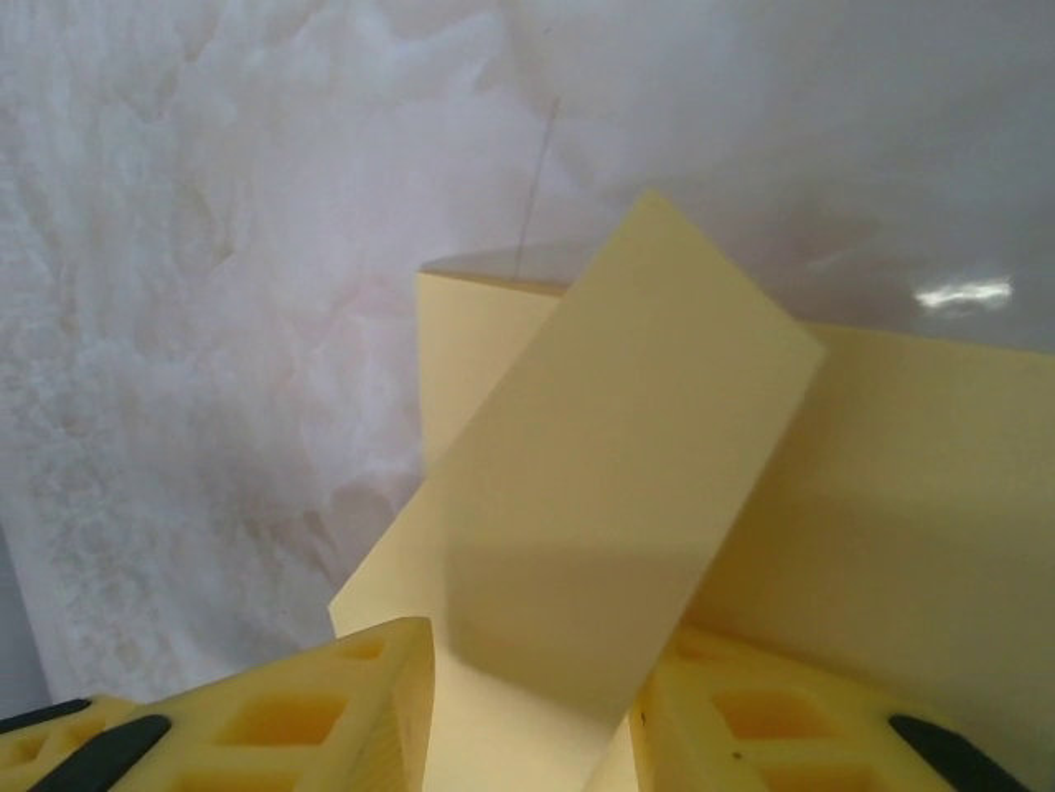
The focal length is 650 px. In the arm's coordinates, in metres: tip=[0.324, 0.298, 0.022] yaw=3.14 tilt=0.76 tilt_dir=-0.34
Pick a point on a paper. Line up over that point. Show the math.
Paper: at (557, 537)
Where the gripper would land: (532, 648)
Offset right in the image ≈ 0.008 m
Offset up in the image ≈ 0.021 m
Image right, in the arm's axes = (cos(yaw), sin(yaw)) = (cos(3.14), sin(3.14)) = (-1.000, 0.002)
Image up, in the arm's axes = (-sin(yaw), cos(yaw)) = (-0.002, -1.000)
Move = offset right · image right + offset up · image up = 0.008 · (-1.000, 0.002) + 0.021 · (-0.002, -1.000) = (-0.008, -0.021) m
Goal = tip + move = (0.324, 0.298) + (-0.008, -0.021) = (0.316, 0.277) m
Distance to move = √((-0.008)² + (-0.021)²) = 0.022 m
Lined up already (within 0.02 m)? 0.022 ≥ 0.02, so no
